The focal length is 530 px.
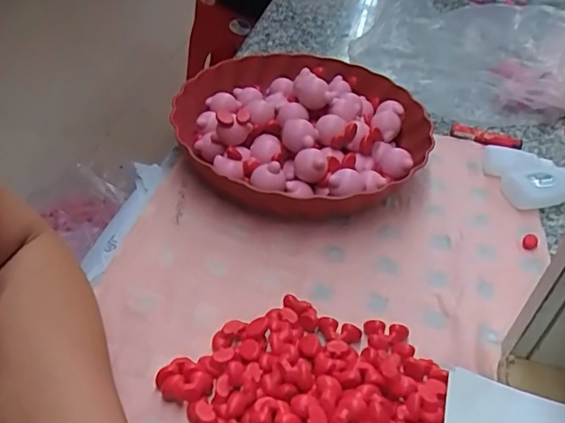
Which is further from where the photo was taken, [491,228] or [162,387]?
[491,228]

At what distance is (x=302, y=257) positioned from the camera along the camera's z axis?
1.428ft

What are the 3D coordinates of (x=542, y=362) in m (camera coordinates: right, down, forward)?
(0.176, 0.102, 0.357)

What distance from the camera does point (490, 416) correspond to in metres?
0.313

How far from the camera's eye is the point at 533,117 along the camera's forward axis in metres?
0.604

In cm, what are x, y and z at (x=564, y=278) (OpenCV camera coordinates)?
(16.4, 3.9, 30.7)

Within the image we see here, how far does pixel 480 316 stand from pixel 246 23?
1.329 m

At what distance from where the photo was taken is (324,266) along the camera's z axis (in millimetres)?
433

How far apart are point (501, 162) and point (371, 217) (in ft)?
0.531

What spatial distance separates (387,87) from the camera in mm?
581

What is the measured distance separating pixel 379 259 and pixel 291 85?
233 millimetres

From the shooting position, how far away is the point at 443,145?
0.573 m

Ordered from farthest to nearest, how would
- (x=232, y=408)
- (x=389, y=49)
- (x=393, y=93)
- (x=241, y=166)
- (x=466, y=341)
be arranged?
(x=389, y=49)
(x=393, y=93)
(x=241, y=166)
(x=466, y=341)
(x=232, y=408)

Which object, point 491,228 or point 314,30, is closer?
point 491,228

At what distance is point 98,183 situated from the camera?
1218 mm

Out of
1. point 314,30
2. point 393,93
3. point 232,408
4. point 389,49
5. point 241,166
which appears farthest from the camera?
point 314,30

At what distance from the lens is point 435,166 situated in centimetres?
54.2

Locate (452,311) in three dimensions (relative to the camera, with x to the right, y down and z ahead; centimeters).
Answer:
(12.7, 7.5, 39.6)

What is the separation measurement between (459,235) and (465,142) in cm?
15.8

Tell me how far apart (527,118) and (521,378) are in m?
0.349

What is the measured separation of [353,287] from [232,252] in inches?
4.03

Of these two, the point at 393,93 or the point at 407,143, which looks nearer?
the point at 407,143

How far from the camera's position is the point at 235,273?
16.39 inches
